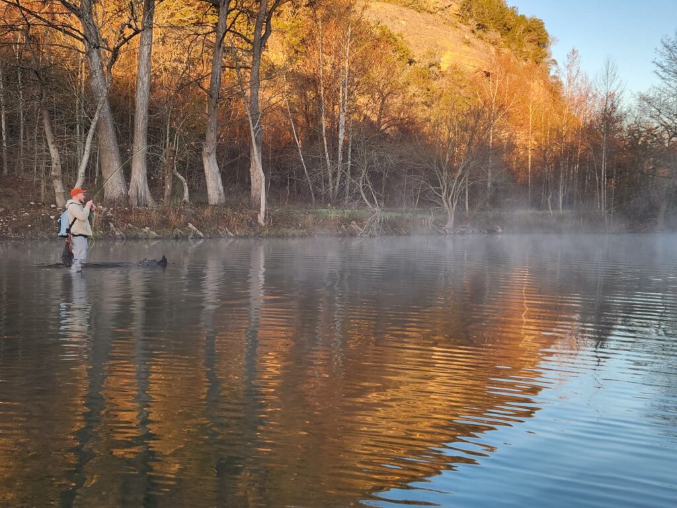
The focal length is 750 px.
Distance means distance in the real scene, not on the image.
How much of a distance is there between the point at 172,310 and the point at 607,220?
154 feet

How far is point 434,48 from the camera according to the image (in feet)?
256

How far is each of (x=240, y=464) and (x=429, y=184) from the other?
4137 cm

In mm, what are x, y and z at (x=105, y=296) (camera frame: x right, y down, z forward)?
(-4475, 819, 14438)

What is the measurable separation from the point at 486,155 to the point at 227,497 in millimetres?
41221

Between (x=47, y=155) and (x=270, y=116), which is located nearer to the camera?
(x=47, y=155)

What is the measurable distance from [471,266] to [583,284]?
4970 mm

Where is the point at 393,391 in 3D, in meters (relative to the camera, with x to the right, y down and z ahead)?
(0.56, 1.41, 7.75)

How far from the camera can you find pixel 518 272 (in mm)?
21875

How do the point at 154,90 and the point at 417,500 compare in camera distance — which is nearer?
the point at 417,500

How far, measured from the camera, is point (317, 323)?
1193 centimetres

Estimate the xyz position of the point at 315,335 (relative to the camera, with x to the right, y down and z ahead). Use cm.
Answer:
(-34, 117, 1088)

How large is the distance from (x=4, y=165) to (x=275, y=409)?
3485cm

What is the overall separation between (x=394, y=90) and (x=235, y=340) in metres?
41.3

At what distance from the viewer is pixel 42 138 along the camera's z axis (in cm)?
3762

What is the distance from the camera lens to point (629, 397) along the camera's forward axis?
308 inches

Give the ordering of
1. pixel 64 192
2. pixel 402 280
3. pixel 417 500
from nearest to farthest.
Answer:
pixel 417 500, pixel 402 280, pixel 64 192

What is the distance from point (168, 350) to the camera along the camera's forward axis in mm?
9469

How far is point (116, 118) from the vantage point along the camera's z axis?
1614 inches

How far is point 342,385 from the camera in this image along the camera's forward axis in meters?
7.91

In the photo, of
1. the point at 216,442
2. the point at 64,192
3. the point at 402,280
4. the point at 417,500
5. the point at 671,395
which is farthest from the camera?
the point at 64,192

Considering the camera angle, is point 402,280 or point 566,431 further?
point 402,280

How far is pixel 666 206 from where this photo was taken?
173ft
